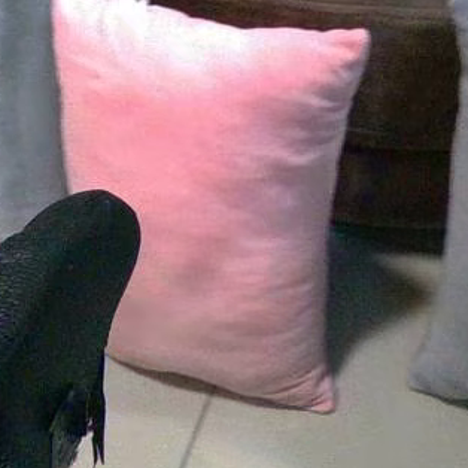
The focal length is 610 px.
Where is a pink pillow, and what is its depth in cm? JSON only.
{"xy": [209, 122], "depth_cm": 43.7}
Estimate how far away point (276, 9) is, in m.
0.468
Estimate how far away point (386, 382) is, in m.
0.646
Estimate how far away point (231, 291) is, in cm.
51.8
